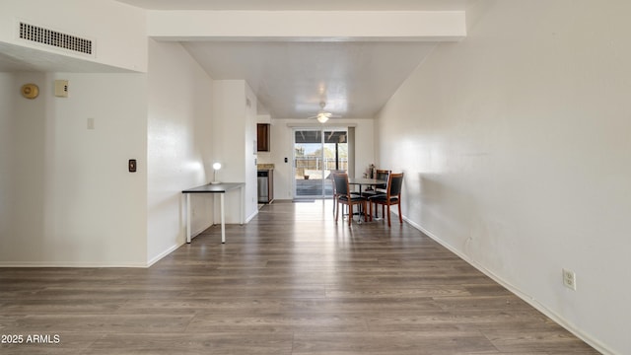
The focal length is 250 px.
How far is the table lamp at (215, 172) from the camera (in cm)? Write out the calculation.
Edges: (216, 162), (215, 184)
True size ≈ 37.9 cm
Apparent size = √((216 - 215)² + (184 - 162)²) = 22 px
Distance from the camera = focal length × true size / apparent size = 250 × 37.9 / 22 = 430.7 cm
